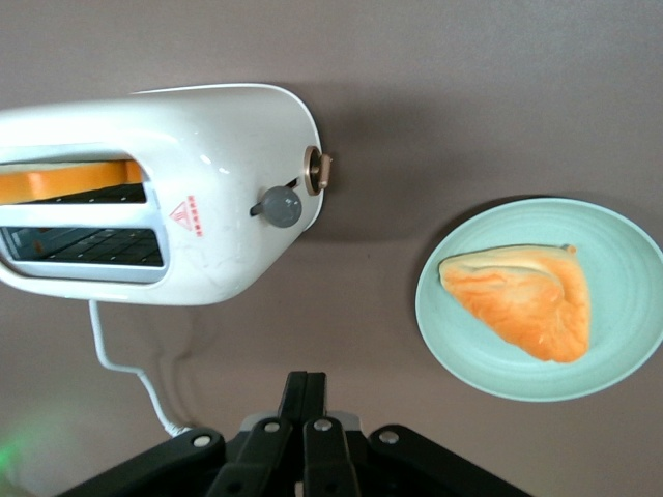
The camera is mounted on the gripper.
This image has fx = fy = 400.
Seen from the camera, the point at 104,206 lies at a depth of 243 millimeters.
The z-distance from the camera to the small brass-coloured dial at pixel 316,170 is 317 millimeters.
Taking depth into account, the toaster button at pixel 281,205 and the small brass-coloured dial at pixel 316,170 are 102 millimeters apart.
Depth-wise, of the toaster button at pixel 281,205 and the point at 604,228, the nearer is the toaster button at pixel 281,205.
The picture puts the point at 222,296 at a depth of 244 millimeters.
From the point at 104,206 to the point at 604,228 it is 360 millimeters.
